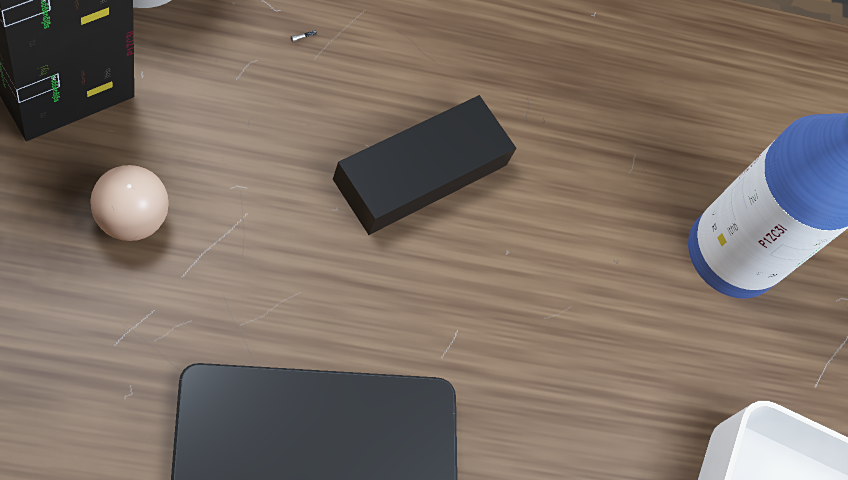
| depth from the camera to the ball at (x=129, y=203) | 25.8 inches |
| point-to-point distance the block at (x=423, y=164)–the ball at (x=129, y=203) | 7.0 inches |
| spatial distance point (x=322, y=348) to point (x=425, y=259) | 3.4 inches |
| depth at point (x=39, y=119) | 27.0 inches |
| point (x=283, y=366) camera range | 26.7 inches |
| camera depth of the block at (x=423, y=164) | 28.4 inches |
